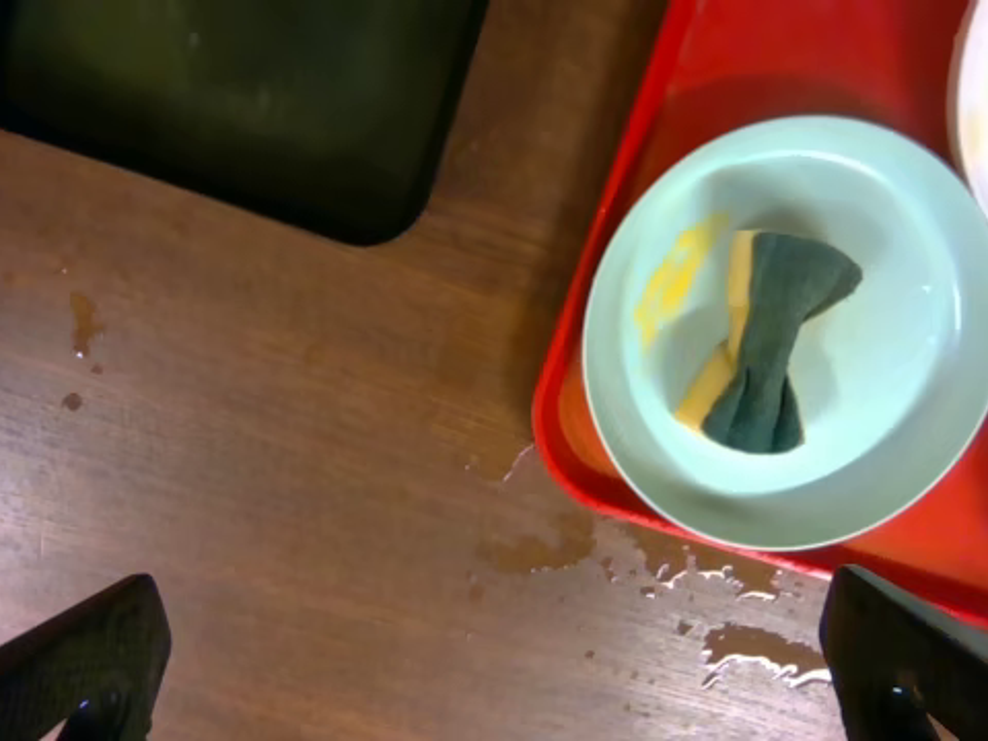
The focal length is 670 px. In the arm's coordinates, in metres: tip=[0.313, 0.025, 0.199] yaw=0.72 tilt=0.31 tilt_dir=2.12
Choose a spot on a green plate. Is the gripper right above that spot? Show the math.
Green plate: pixel (900, 390)
Spot straight below the gripper: (471, 379)
Error right in the picture ≈ 0.201 m
Error up in the picture ≈ -0.004 m
Picture right, in the arm's axes = (cos(yaw), sin(yaw)) = (cos(0.72), sin(0.72)) = (0.752, 0.659)
Picture up, in the arm's axes = (-sin(yaw), cos(yaw)) = (-0.659, 0.752)
Move = error right · picture right + error up · picture up = 0.201 · (0.752, 0.659) + (-0.004) · (-0.659, 0.752) = (0.154, 0.129) m
Goal = tip + move = (0.313, 0.025) + (0.154, 0.129) = (0.467, 0.154) m
Distance to move = √(0.154² + 0.129²) = 0.201 m
Lined up (within 0.02 m)? 0.201 ≥ 0.02, so no
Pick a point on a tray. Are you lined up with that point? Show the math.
Tray: pixel (567, 425)
Spot straight below the gripper: (471, 379)
Error right in the picture ≈ 0.043 m
Error up in the picture ≈ -0.021 m
Picture right, in the arm's axes = (cos(yaw), sin(yaw)) = (cos(0.72), sin(0.72)) = (0.752, 0.659)
Picture up, in the arm's axes = (-sin(yaw), cos(yaw)) = (-0.659, 0.752)
Move = error right · picture right + error up · picture up = 0.043 · (0.752, 0.659) + (-0.021) · (-0.659, 0.752) = (0.046, 0.013) m
Goal = tip + move = (0.313, 0.025) + (0.046, 0.013) = (0.359, 0.038) m
Distance to move = √(0.046² + 0.013²) = 0.048 m
Lined up (within 0.02 m)? 0.048 ≥ 0.02, so no
